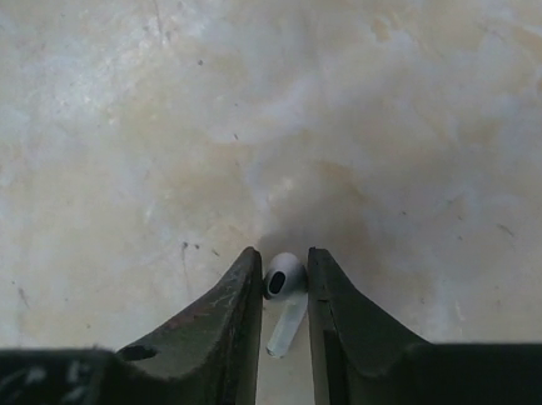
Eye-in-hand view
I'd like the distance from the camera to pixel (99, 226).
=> 16.2 cm
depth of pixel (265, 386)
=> 15.8 cm
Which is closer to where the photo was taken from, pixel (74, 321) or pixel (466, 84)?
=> Pixel (466, 84)
